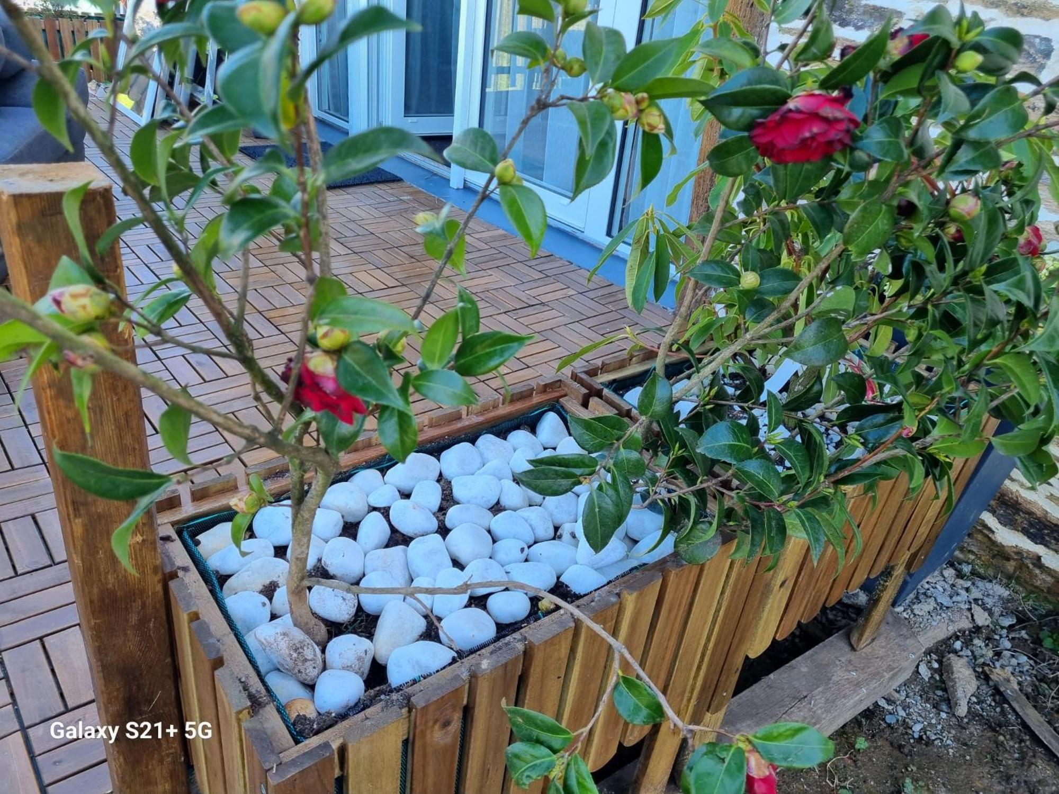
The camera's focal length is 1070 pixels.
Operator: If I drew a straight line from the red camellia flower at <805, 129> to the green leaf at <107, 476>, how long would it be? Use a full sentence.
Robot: Measured point to point, the red camellia flower at <805, 129> and the green leaf at <107, 476> are 56.6 centimeters apart.
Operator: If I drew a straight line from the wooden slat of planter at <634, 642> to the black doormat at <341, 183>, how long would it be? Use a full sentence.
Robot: Measured point to point, the wooden slat of planter at <634, 642> and the black doormat at <341, 183> are 242.3 centimeters apart.
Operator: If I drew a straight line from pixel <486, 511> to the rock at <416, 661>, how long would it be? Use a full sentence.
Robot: Measured point to point, pixel <486, 511> and the rock at <416, 661> are 28.0 centimeters apart.
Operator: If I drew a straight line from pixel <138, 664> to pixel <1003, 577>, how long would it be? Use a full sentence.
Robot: Measured point to point, pixel <138, 664> and pixel <1003, 577> are 151.3 centimeters apart.
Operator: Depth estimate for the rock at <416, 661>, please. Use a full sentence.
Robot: Relative to the camera, the rock at <416, 661> sits at a depth of 101.9 centimeters.
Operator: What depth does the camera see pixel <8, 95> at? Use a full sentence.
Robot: The camera is separated from pixel <8, 95> by 237.4 centimeters.
